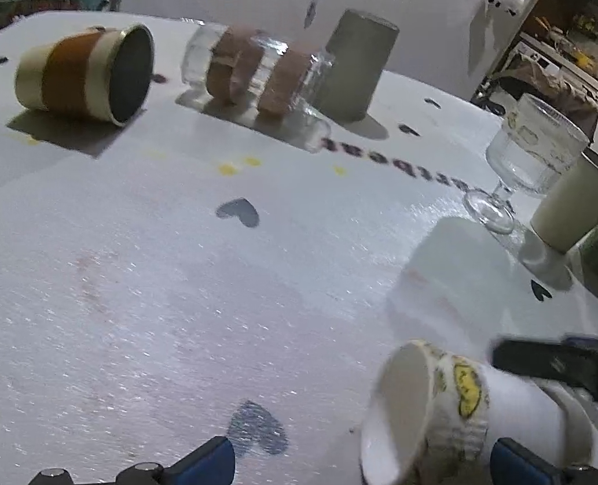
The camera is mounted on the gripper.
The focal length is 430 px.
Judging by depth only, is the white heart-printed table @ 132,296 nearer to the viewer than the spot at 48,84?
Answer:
yes
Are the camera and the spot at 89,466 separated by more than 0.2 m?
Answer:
no
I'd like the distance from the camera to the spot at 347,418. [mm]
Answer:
186 mm
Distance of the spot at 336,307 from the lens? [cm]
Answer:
23.8 cm
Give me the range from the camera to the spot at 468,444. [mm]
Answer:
122 mm
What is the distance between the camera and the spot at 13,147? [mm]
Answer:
273 mm
